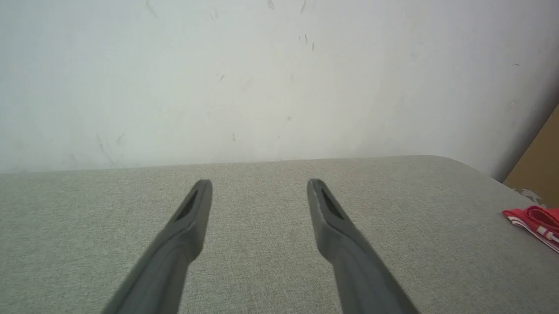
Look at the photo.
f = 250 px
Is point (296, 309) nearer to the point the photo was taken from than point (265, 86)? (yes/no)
Yes.
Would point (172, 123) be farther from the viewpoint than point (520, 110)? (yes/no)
No.
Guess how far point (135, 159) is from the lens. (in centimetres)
51
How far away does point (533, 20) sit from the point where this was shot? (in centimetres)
64
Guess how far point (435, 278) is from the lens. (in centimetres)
26
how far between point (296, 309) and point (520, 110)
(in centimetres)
104
